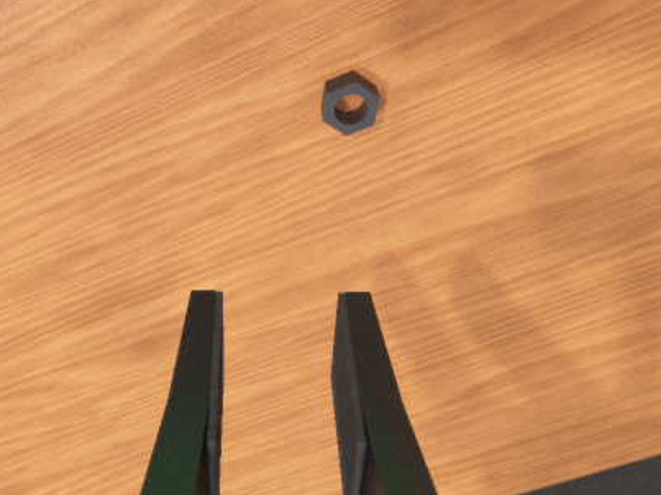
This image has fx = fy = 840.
- How far is the nut at <353, 117> from where the picture was taken?
- Around 26.1 cm
- What is the distance between the nut at <353, 117> and pixel <51, 445>, measured point to point?
- Around 19.8 cm
- If I'm looking through this camera, how far away is pixel <530, 467>?
- Around 38.2 cm
